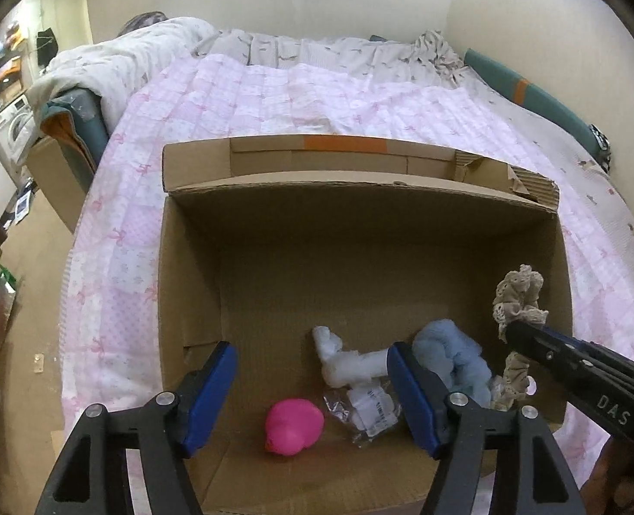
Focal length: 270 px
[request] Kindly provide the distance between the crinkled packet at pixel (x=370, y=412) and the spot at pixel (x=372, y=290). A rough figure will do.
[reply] about 0.10 m
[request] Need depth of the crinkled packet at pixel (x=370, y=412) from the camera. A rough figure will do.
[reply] about 0.18 m
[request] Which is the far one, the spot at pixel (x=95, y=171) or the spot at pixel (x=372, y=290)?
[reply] the spot at pixel (x=95, y=171)
